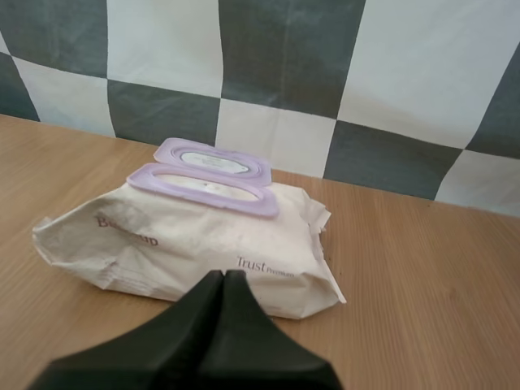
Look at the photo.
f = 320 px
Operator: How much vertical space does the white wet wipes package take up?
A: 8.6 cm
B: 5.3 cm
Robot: A
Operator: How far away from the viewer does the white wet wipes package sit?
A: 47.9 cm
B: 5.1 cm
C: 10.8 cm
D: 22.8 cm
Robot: D
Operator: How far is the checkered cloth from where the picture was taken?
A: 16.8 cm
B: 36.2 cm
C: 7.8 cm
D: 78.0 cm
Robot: B
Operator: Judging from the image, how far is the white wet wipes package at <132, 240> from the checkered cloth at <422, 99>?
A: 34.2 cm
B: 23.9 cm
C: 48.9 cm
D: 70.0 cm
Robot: A
